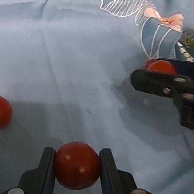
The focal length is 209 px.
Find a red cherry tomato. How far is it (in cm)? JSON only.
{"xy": [77, 166], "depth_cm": 10.5}
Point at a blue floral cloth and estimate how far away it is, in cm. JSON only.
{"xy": [46, 32], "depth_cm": 24.7}
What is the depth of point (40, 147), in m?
0.166
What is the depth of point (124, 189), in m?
0.081
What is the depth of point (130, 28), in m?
0.298
